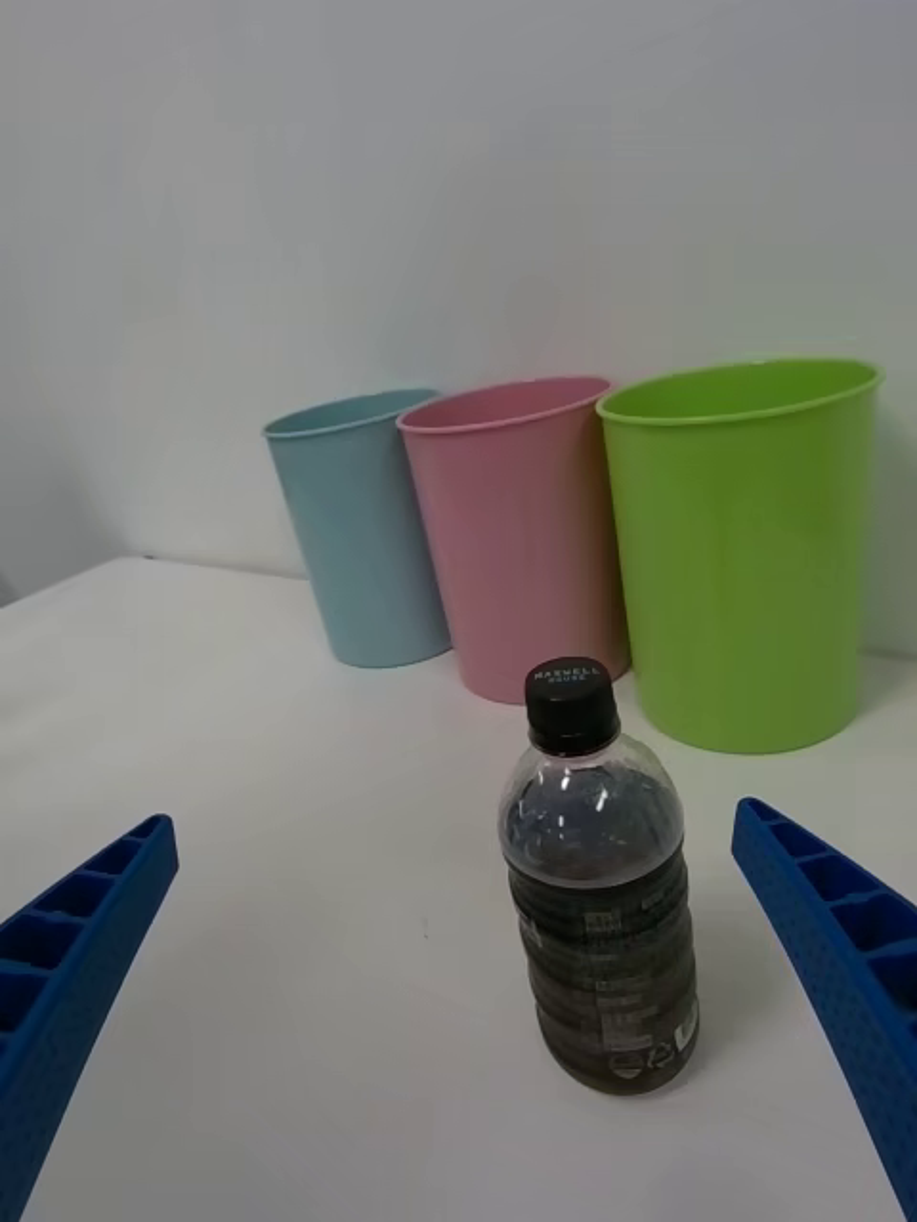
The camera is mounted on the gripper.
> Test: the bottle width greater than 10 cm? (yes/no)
no
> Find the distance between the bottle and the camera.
around 25.6 cm
